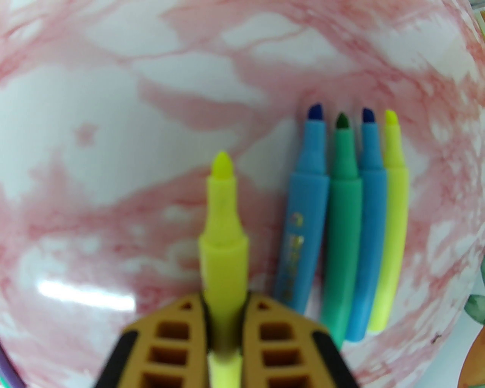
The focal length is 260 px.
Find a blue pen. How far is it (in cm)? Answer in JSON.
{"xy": [308, 179], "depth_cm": 8.5}
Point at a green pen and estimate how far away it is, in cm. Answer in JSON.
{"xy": [344, 217], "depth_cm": 8.8}
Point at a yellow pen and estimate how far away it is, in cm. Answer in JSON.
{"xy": [395, 163], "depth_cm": 9.1}
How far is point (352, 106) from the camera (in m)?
0.097
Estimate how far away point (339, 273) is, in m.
0.091
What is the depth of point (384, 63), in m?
0.097
